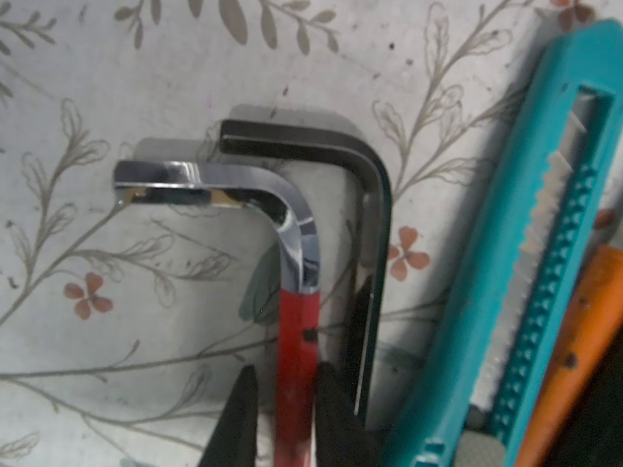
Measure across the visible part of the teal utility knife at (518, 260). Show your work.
Physical size: about 2.9 cm
Opposite edges: (468, 241), (574, 281)
Size in pixels = sqrt((574 - 468)^2 + (281 - 241)^2) = 113 px
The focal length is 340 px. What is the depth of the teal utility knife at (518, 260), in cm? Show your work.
Depth = focal length * physical size / size in pixels = 340 * 2.9 / 113 = 8.7 cm
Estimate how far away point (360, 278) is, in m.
0.093
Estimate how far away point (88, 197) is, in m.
0.089
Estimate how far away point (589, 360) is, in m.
0.091
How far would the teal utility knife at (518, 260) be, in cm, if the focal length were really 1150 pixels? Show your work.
Depth = focal length * physical size / size in pixels = 1150 * 2.9 / 113 = 29.5 cm
